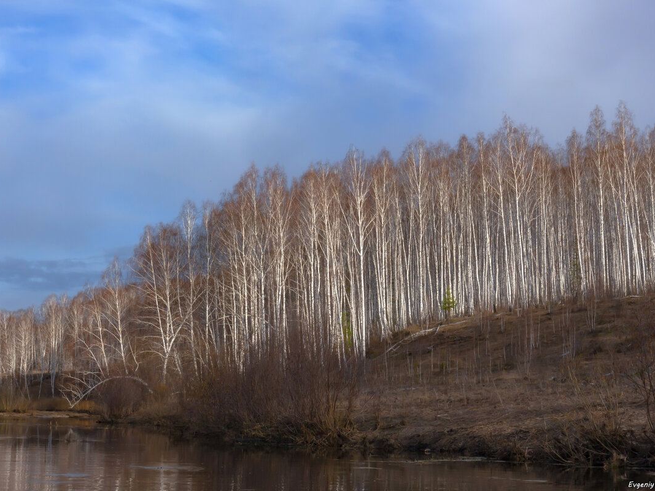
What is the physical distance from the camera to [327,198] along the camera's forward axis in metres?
37.6

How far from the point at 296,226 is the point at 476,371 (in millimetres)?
17655

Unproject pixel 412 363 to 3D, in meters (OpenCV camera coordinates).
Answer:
(4.47, 6.21, 32.19)

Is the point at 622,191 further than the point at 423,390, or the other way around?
the point at 622,191

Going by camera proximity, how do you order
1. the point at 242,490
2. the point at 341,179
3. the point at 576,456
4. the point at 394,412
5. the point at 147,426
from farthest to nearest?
the point at 341,179
the point at 147,426
the point at 394,412
the point at 576,456
the point at 242,490

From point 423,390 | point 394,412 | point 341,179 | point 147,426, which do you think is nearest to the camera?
point 394,412

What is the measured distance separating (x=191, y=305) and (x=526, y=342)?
74.1 ft

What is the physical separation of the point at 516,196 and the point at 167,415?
24.9 metres

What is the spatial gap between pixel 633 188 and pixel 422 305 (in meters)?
15.5

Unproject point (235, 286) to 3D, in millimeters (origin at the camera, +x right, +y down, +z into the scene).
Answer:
(-6577, 2956, 43222)

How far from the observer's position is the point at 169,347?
40.8m

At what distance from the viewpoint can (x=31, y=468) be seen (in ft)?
49.9

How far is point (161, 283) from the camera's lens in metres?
43.9

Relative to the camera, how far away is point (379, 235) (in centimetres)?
4321

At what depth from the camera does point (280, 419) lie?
2171 centimetres

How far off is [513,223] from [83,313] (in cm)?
5080

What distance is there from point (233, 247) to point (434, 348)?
14.8 m

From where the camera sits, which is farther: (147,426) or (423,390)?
(147,426)

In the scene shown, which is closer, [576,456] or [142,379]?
[576,456]

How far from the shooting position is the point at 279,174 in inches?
1574

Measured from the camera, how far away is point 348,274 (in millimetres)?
53703

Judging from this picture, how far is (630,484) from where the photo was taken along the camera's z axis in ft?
38.4

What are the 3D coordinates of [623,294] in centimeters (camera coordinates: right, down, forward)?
(1737, 290, 3595)
